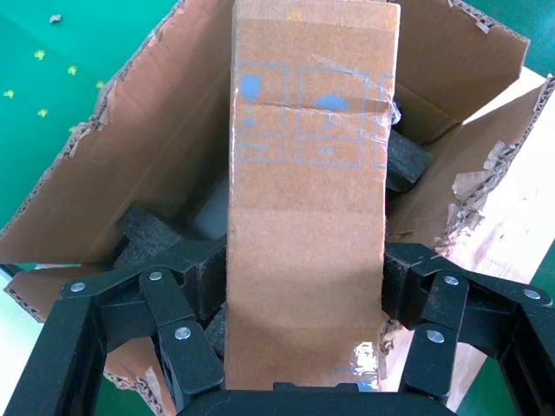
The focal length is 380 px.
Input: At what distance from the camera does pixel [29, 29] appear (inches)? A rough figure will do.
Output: 23 in
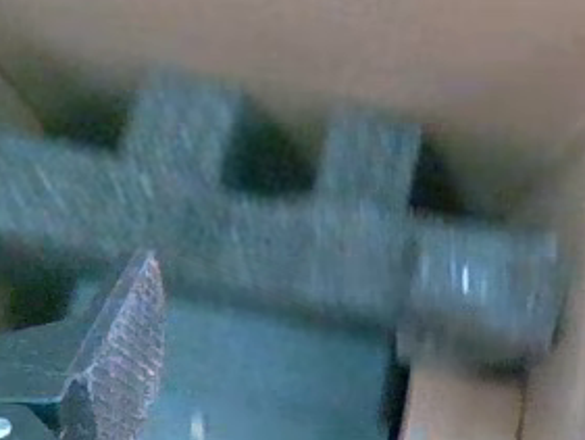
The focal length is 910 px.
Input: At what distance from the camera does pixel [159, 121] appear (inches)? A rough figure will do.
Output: 14 in
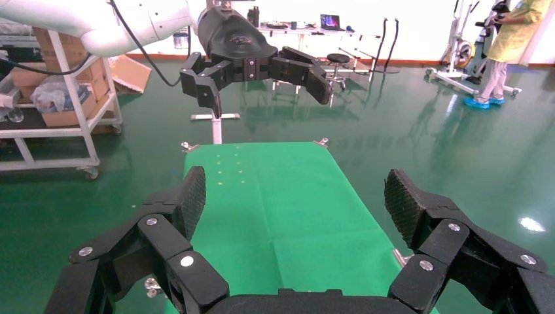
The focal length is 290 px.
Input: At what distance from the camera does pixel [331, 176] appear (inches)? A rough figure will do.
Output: 43 in
